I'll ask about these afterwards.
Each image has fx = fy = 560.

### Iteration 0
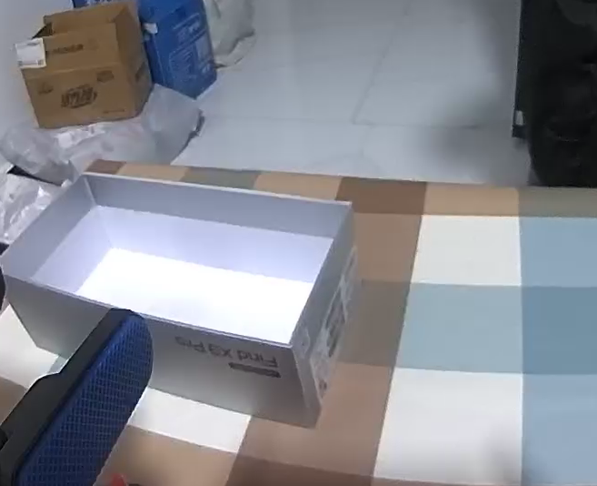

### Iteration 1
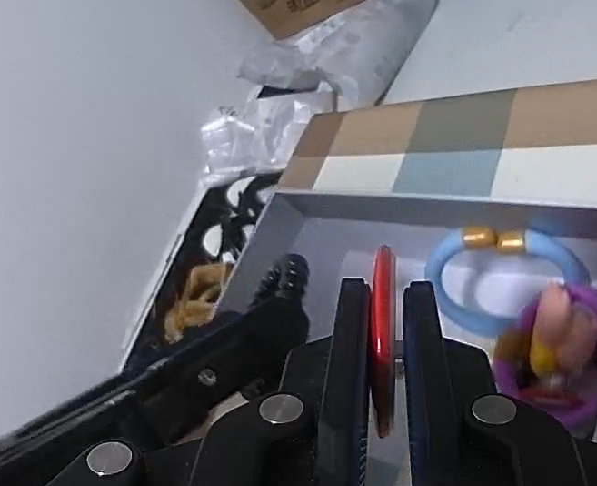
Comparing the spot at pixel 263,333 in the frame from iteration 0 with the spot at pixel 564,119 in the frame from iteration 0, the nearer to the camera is the spot at pixel 263,333 in the frame from iteration 0.
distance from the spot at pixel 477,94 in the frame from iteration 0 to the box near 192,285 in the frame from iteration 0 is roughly 118.0 centimetres
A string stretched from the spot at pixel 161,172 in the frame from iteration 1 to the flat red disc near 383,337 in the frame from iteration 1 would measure 106.5 centimetres.
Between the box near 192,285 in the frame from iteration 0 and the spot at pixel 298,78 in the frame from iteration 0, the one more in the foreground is the box near 192,285 in the frame from iteration 0.
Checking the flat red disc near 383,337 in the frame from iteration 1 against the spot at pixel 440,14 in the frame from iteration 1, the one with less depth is the flat red disc near 383,337 in the frame from iteration 1.
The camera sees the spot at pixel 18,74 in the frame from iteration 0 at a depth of 117.0 centimetres.
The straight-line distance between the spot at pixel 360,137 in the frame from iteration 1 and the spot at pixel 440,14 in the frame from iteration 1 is 85.9 centimetres.
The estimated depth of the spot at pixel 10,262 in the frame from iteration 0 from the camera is 28.9 centimetres.
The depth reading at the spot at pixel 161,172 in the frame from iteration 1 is 111.5 centimetres.
